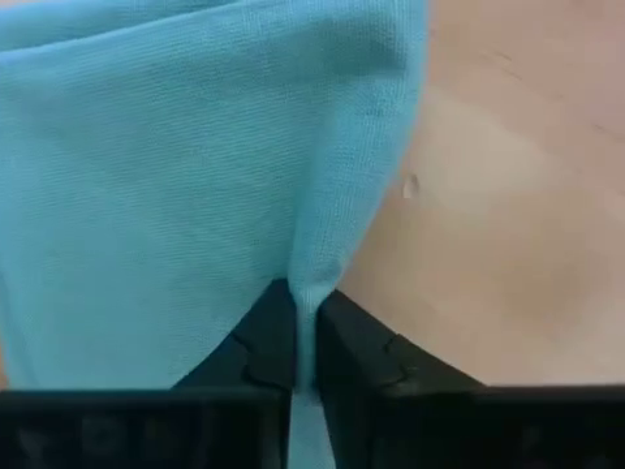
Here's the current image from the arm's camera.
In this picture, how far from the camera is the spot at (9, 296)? Maybe 10.5 cm.
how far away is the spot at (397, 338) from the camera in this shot About 7.6 cm.
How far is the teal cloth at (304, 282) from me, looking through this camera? The depth is 9.8 cm.
